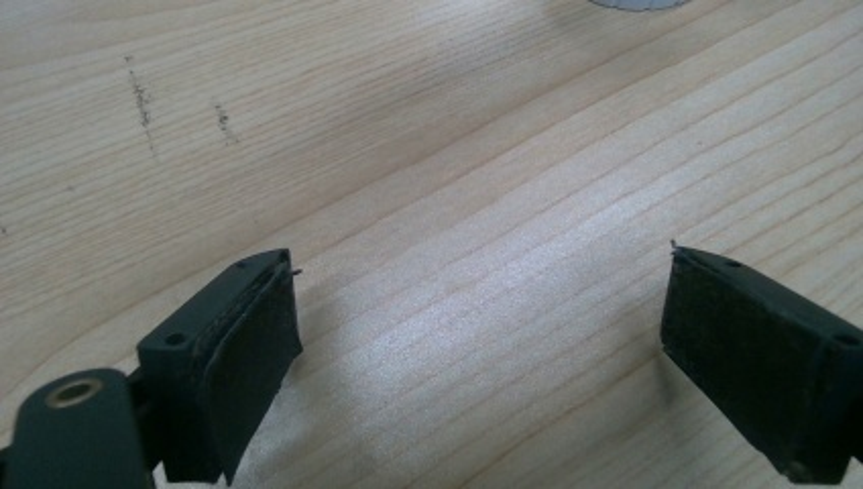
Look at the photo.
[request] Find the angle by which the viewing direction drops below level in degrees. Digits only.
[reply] 69
